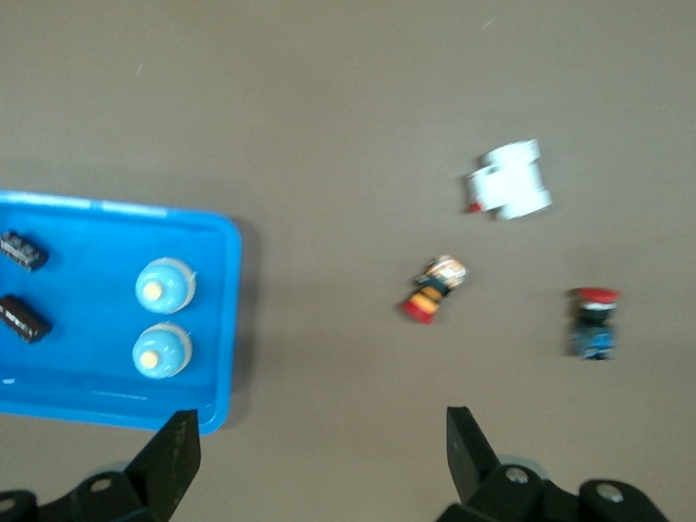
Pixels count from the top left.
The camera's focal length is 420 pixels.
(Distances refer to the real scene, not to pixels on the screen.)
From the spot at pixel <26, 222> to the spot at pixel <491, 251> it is 0.560 m.
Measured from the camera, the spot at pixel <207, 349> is 0.514 m away.
